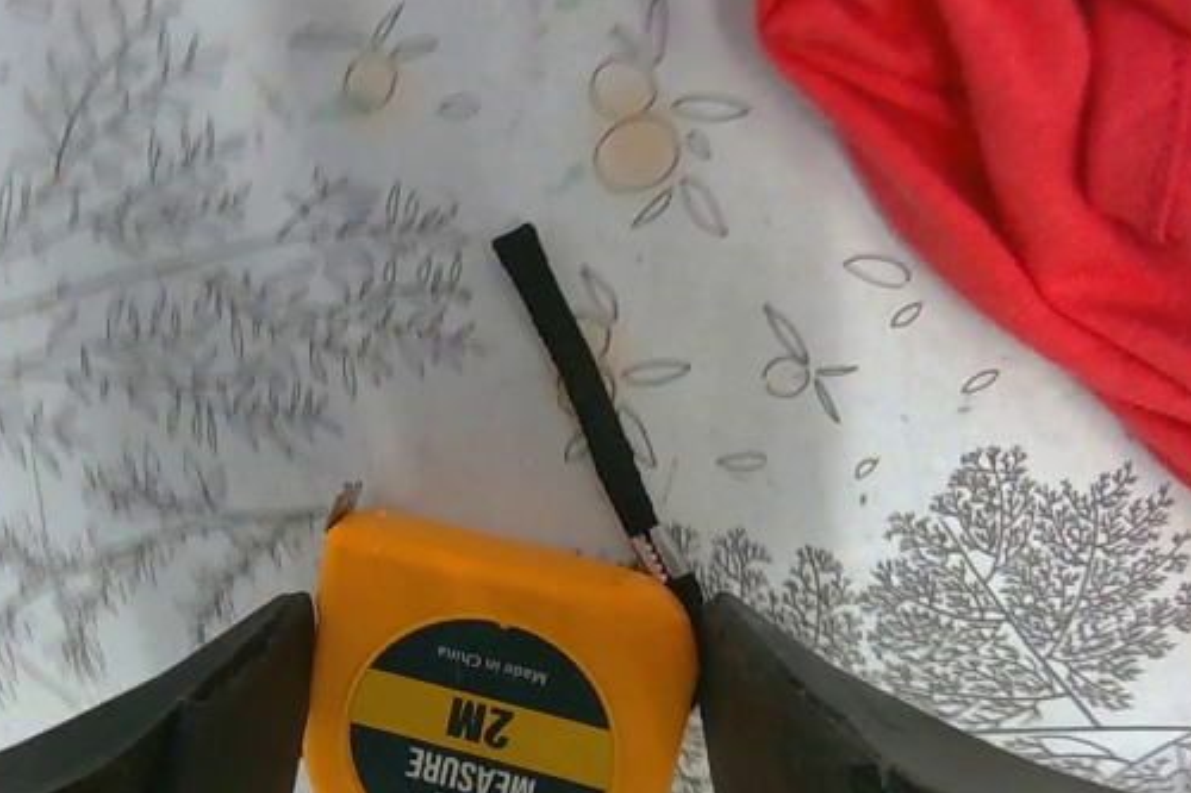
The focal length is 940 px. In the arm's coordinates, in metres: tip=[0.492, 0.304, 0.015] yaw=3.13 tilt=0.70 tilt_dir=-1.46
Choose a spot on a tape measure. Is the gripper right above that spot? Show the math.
Tape measure: pixel (503, 694)
Where the gripper would land: (504, 617)
Error right in the picture ≈ 0.001 m
Error up in the picture ≈ -0.008 m
Picture right, in the arm's axes = (cos(yaw), sin(yaw)) = (cos(3.13), sin(3.13)) = (-1.000, 0.012)
Picture up, in the arm's axes = (-sin(yaw), cos(yaw)) = (-0.012, -1.000)
Move = error right * picture right + error up * picture up = 0.001 * (-1.000, 0.012) + (-0.008) * (-0.012, -1.000) = (-0.001, 0.008) m
New position = tip + move = (0.492, 0.304) + (-0.001, 0.008) = (0.491, 0.312) m
Length of the move = sqrt((-0.001)^2 + 0.008^2) = 0.008 m
Lined up (within 0.02 m)? 0.008 < 0.02, so yes
